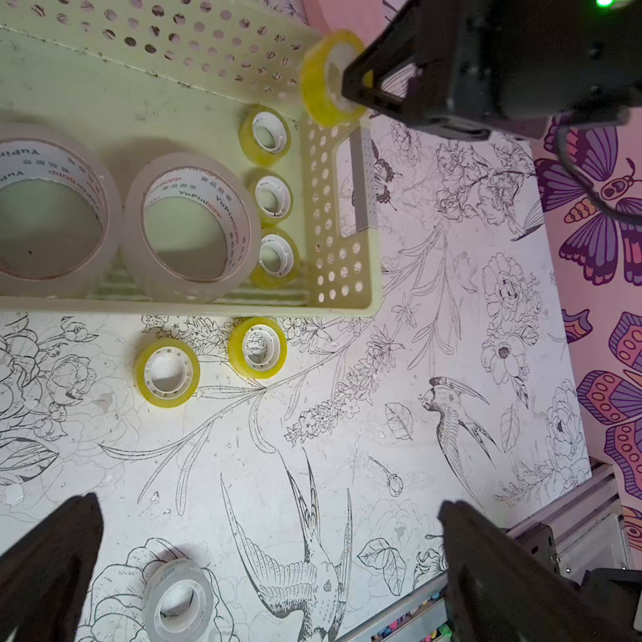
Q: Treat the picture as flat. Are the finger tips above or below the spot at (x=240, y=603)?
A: Above.
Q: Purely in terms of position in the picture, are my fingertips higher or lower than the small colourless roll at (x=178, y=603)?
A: Higher.
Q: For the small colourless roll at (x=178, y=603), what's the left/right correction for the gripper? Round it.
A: Left by 7 centimeters.
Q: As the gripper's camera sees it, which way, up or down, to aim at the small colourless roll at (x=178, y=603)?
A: Down.
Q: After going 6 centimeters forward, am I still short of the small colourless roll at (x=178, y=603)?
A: Yes.
